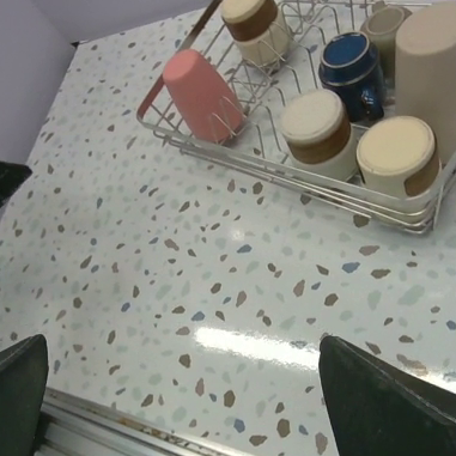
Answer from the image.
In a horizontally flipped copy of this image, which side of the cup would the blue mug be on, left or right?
left
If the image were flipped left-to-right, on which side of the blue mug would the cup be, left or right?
right
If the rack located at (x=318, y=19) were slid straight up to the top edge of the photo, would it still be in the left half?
no
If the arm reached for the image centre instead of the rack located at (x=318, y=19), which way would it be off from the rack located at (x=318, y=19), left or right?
left
